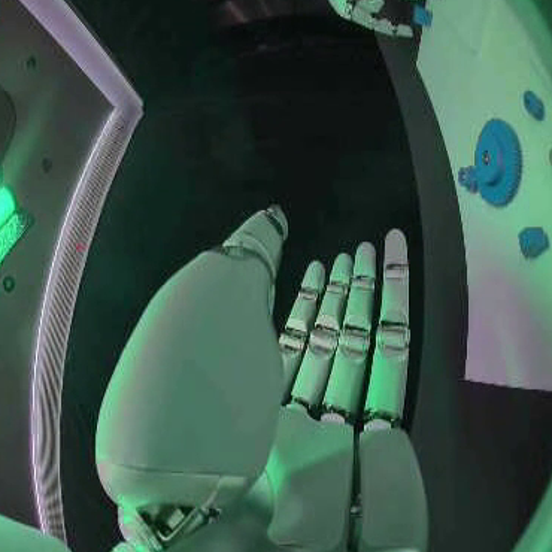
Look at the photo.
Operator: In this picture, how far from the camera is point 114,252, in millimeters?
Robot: About 867 mm from the camera.
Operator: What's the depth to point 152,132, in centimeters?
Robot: Depth: 111.3 cm.
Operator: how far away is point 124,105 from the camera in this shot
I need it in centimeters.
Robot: I'd estimate 114.4 cm.
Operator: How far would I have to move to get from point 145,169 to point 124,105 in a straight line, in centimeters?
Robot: The distance is about 78.0 cm.
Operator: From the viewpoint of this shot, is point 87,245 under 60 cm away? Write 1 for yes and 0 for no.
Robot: 0
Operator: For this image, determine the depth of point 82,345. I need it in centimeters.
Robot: It's roughly 74.8 cm from the lens.
